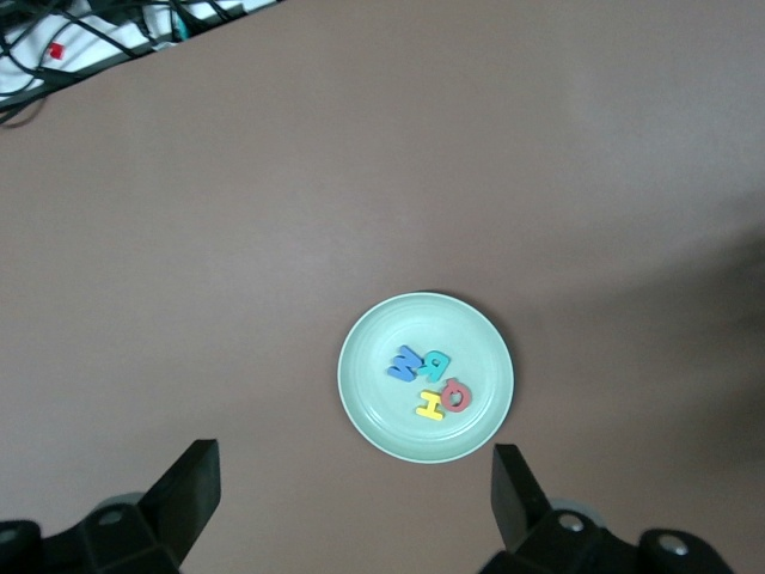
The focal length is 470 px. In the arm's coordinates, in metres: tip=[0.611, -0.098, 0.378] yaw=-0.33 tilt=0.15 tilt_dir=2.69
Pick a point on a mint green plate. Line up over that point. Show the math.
Mint green plate: pixel (423, 322)
Spot straight below the gripper: (428, 322)
Gap right in the image: about -0.006 m
Gap up in the image: about 0.001 m
Image right, in the arm's axes = (cos(yaw), sin(yaw)) = (cos(-0.33), sin(-0.33)) = (0.946, -0.324)
Image up, in the arm's axes = (-sin(yaw), cos(yaw)) = (0.324, 0.946)
Move = gap right * image right + gap up * image up = -0.006 * (0.946, -0.324) + 0.001 * (0.324, 0.946) = (-0.005, 0.003) m
Target = tip + move = (0.611, -0.098) + (-0.005, 0.003) = (0.606, -0.095) m
Distance to move = sqrt((-0.005)^2 + 0.003^2) = 0.006 m
Lined up to begin with (within 0.02 m)? 0.006 < 0.02, so yes
